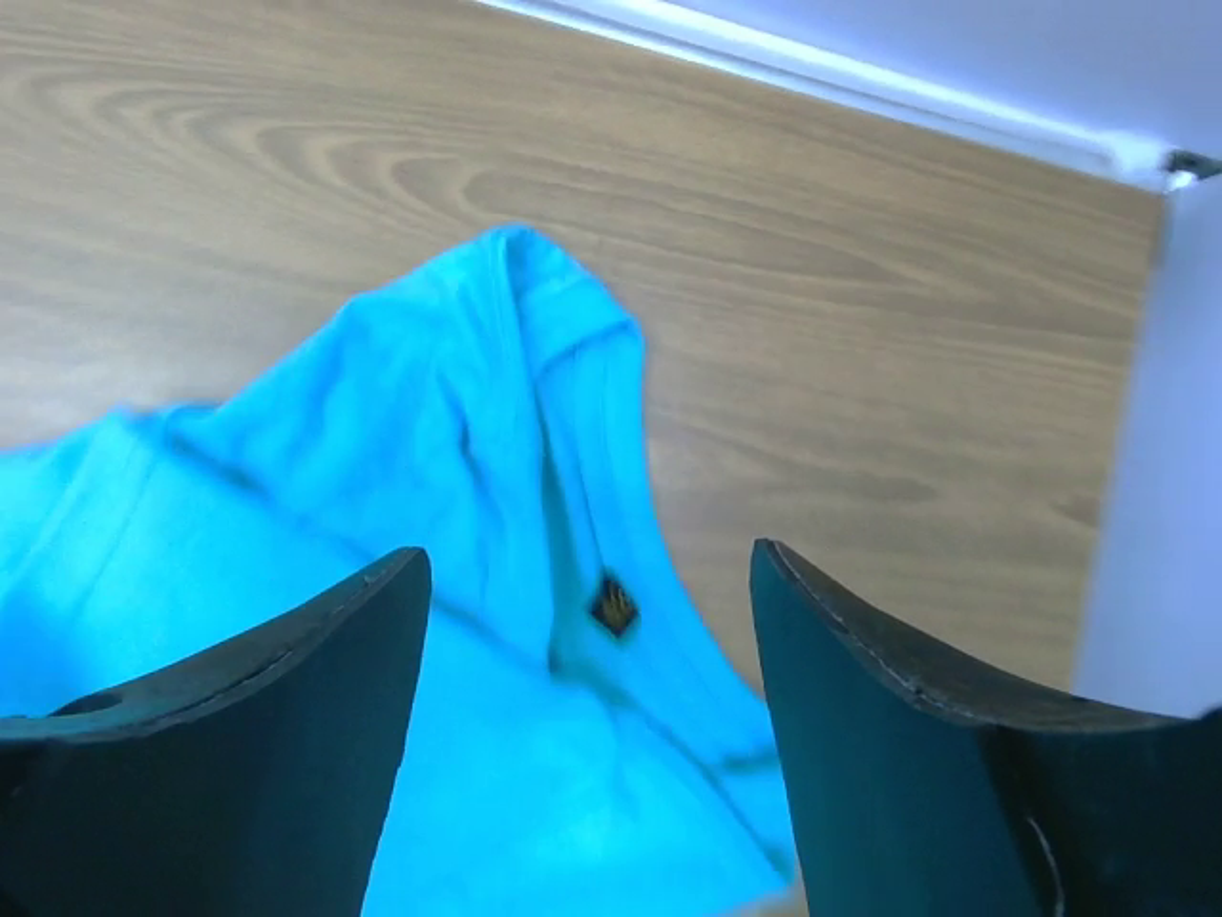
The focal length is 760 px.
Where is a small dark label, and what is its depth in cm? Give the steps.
Position in the image: (617, 612)
Opposite edges: (598, 592), (631, 624)
Span in pixels = sqrt((631 - 598)**2 + (624 - 592)**2) = 46 px
Actual span ~ 1.6 cm
Depth = focal length * actual span / span in pixels = 760 * 1.6 / 46 = 26.4 cm
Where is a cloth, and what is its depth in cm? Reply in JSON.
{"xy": [592, 772], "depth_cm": 25.5}
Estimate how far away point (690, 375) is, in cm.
25.8
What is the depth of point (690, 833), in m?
0.262
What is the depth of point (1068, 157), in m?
0.280
